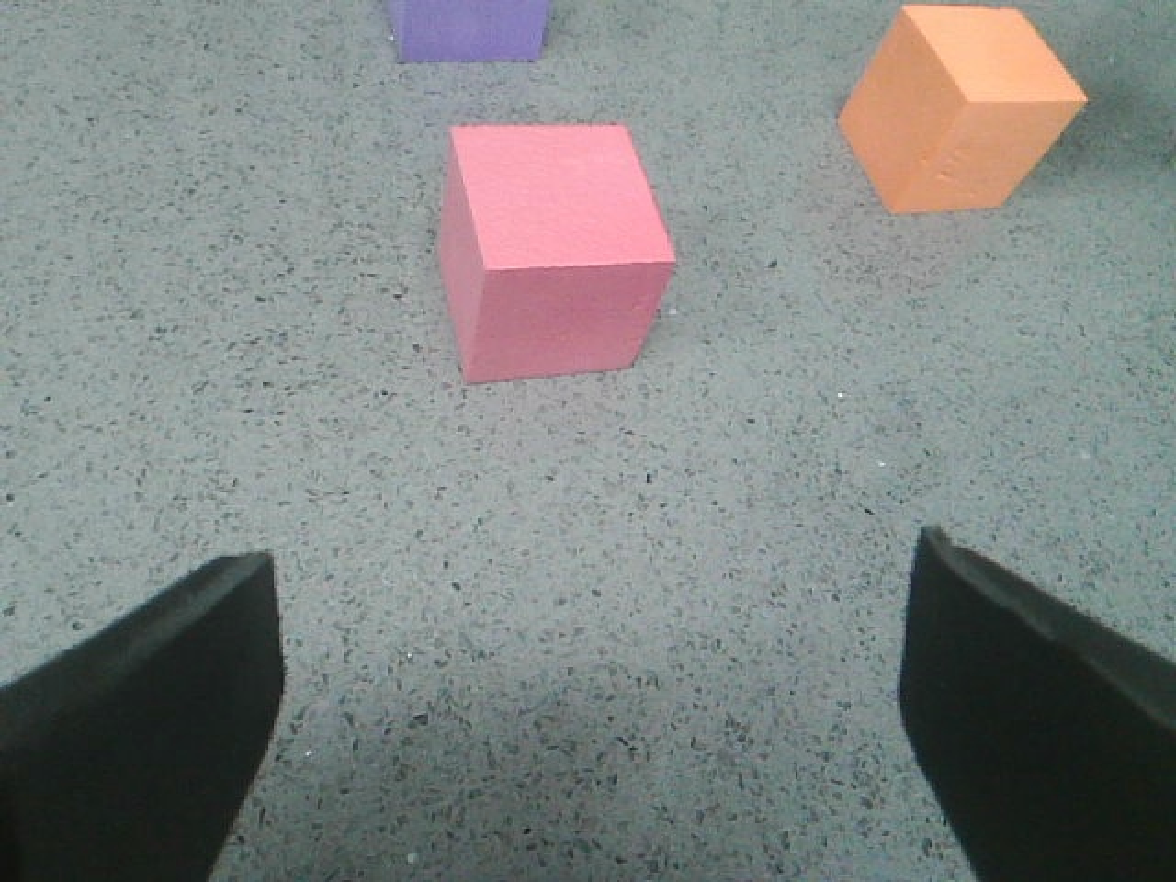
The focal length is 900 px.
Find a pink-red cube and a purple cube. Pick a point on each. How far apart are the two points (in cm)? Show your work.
Pink-red cube: pixel (557, 252), depth ~ 26.4 cm
Purple cube: pixel (487, 41), depth ~ 38.4 cm
Gap across the image ~ 11.4 cm
Depth gap = 38.4 - 26.4 = 12.0 cm
Distance = sqrt(gap across the image**2 + depth gap**2) = sqrt(11.4**2 + 12.0**2) = 16.6 cm
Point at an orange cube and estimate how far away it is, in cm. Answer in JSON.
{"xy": [961, 100], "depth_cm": 34.7}
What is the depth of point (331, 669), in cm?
24.2
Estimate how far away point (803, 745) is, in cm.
25.7
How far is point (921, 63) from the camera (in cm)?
36.4
